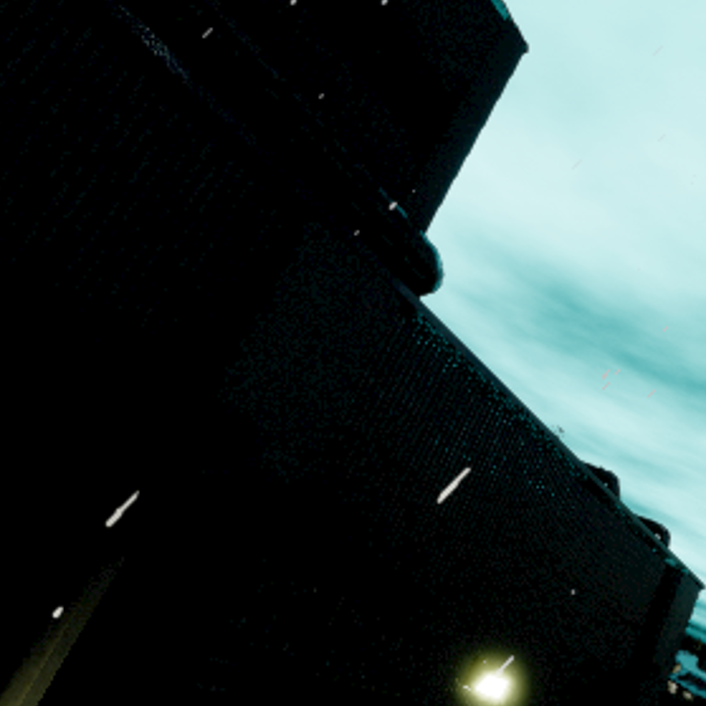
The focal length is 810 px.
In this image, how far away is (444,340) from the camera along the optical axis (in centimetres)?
586

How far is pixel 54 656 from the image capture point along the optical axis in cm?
437

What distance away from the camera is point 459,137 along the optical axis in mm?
17432

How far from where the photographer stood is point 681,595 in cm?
1051
